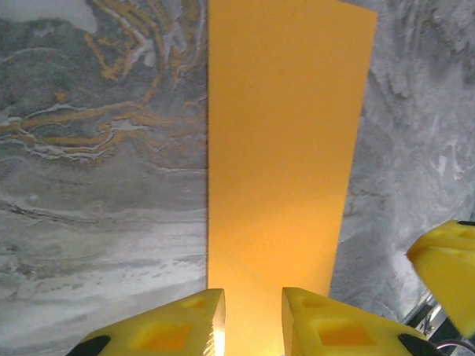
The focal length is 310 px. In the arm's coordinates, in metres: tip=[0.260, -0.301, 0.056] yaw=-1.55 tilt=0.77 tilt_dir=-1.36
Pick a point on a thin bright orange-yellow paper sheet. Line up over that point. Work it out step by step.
Thin bright orange-yellow paper sheet: at (289, 59)
Going straight down, the gripper lands at: (178, 254)
Error right in the image ≈ 0.058 m
Error up in the image ≈ 0.074 m
Image right, in the arm's axes = (cos(yaw), sin(yaw)) = (cos(-1.55), sin(-1.55)) = (0.021, -1.000)
Image up, in the arm's axes = (-sin(yaw), cos(yaw)) = (1.000, 0.021)
Move = error right × image right + error up × image up = 0.058 × (0.021, -1.000) + 0.074 × (1.000, 0.021) = (0.075, -0.056) m
Target = tip + move = (0.260, -0.301) + (0.075, -0.056) = (0.335, -0.357) m
Length of the move = √(0.075² + (-0.056)²) = 0.094 m
Already lined up (within 0.02 m)? 0.094 ≥ 0.02, so no
